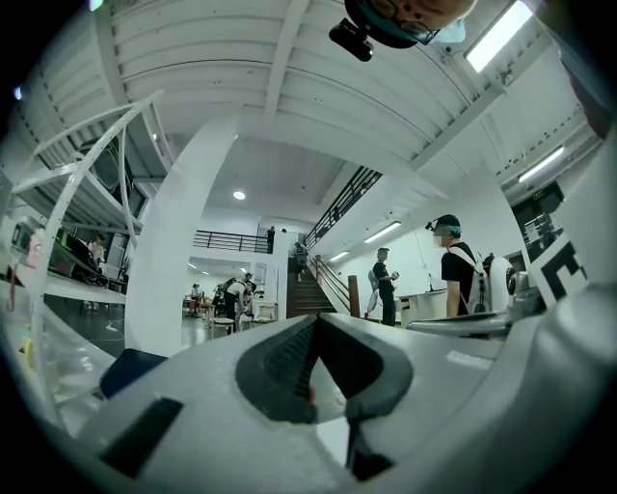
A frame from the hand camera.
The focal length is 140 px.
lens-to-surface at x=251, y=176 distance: 17ft
